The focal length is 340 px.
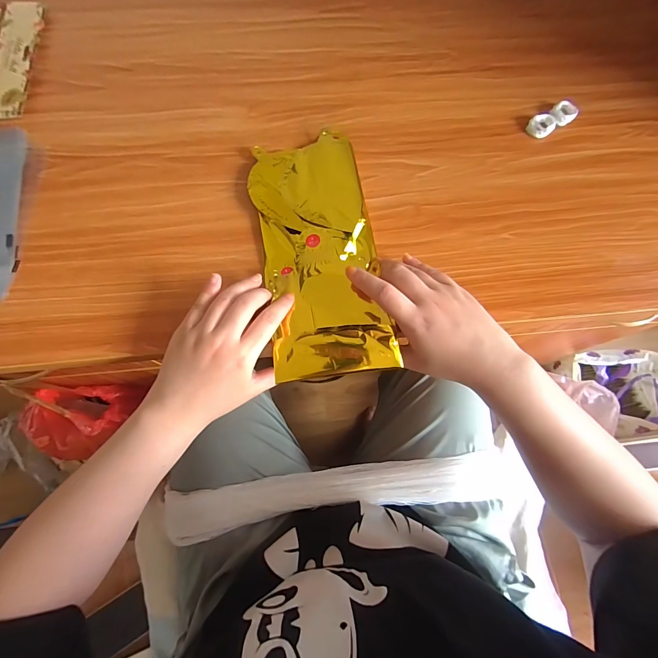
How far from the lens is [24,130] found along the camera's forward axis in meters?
0.399

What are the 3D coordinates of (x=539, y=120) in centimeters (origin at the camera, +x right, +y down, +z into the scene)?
(25.9, -25.7, 42.2)

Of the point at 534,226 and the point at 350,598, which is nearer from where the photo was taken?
the point at 350,598

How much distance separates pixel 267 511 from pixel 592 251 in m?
0.499

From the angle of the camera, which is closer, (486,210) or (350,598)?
(350,598)

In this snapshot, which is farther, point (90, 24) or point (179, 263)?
point (90, 24)

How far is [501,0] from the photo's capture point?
0.497m

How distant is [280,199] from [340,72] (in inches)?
8.34

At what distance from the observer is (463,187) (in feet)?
1.319

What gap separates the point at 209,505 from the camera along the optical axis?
453mm

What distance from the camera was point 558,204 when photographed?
1.305 ft

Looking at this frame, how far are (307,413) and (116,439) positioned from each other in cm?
81.1

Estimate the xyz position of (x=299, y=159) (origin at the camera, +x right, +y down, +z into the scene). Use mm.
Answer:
(-35, -199, 403)

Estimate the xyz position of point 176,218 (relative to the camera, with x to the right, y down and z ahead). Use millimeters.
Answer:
(-167, -121, 377)

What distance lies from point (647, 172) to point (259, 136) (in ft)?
1.542

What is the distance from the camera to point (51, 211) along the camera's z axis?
37.0 centimetres

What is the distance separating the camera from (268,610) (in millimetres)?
294

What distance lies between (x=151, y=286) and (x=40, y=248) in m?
0.124

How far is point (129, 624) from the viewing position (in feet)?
1.763

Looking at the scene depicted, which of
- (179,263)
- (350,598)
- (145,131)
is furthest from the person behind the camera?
(145,131)

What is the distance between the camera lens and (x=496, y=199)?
0.399 meters

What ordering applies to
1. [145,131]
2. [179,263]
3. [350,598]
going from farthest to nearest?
[145,131], [179,263], [350,598]

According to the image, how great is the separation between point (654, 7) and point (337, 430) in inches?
42.80
